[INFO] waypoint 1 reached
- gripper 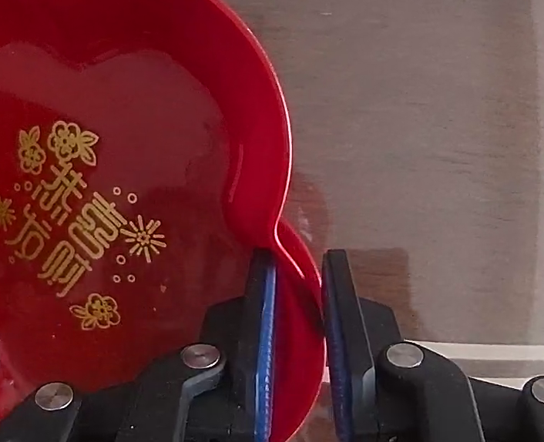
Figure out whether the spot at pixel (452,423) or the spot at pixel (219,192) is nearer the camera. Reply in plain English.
The spot at pixel (452,423), I think.
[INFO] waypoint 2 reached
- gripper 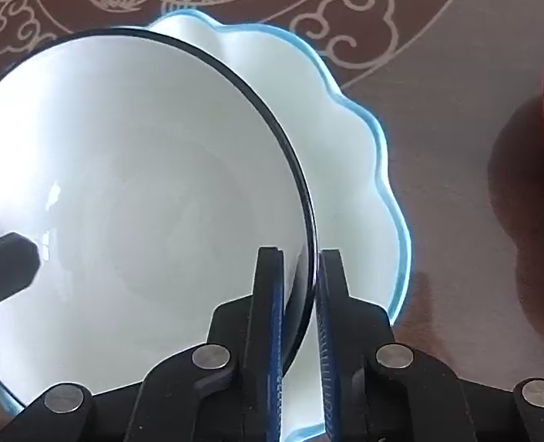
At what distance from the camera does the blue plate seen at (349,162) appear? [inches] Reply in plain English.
About 6.0 inches from the camera.
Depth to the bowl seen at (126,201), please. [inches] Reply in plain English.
5.7 inches.
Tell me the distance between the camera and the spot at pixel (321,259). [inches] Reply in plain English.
Roughly 4.4 inches.
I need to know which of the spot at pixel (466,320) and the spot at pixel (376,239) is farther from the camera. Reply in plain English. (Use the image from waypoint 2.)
It's the spot at pixel (466,320).
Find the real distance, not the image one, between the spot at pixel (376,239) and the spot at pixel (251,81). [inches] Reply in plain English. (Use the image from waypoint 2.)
~2.9 inches
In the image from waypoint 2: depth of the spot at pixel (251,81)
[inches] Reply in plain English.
That's 6.7 inches.
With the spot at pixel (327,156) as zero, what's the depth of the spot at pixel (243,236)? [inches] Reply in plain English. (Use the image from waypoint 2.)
-0.9 inches.
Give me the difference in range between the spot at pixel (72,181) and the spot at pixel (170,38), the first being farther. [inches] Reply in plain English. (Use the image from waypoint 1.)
That's about 0.8 inches.
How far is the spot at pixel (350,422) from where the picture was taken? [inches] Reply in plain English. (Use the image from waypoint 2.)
Roughly 2.9 inches.
